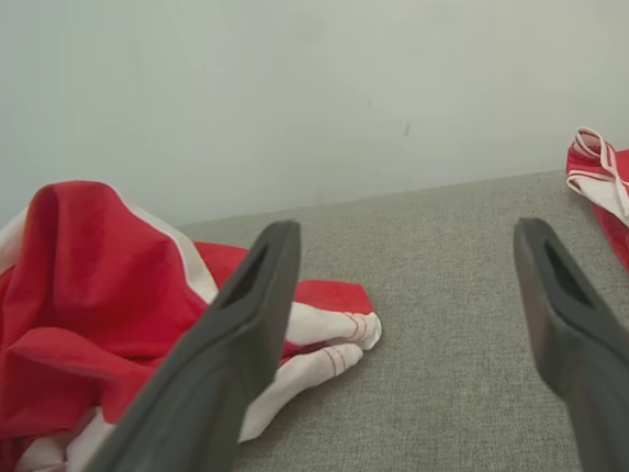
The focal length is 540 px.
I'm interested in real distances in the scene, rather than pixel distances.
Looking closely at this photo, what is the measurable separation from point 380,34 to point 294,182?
187 millimetres

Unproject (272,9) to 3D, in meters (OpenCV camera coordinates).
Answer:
(-0.040, -0.212, 0.502)

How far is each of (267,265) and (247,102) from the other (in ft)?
1.596

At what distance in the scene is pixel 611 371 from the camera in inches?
2.76

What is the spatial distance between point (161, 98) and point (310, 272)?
0.337 meters

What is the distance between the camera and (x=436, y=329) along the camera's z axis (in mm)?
254

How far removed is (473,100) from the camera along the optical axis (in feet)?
1.616

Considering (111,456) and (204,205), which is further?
(204,205)

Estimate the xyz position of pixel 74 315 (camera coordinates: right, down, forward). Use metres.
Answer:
(-0.095, 0.031, 0.244)

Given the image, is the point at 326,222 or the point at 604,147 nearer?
the point at 604,147

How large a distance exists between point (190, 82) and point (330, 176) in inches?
6.65

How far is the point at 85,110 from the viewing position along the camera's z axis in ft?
2.025

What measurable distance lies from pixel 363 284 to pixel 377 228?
0.067m

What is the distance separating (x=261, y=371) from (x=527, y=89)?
18.16 inches

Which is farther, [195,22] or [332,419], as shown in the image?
[195,22]

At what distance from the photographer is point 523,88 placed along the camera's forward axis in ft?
1.552

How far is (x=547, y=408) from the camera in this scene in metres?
0.200

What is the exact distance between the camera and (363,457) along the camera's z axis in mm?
212

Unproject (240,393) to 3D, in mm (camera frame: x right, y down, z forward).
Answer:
(-10, 22, 84)

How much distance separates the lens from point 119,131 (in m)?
0.618

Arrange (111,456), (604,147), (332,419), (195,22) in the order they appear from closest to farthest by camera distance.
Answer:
(111,456) < (332,419) < (604,147) < (195,22)

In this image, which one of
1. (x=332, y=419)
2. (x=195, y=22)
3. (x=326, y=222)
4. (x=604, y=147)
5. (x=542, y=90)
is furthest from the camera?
(x=195, y=22)

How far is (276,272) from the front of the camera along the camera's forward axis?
0.096 m
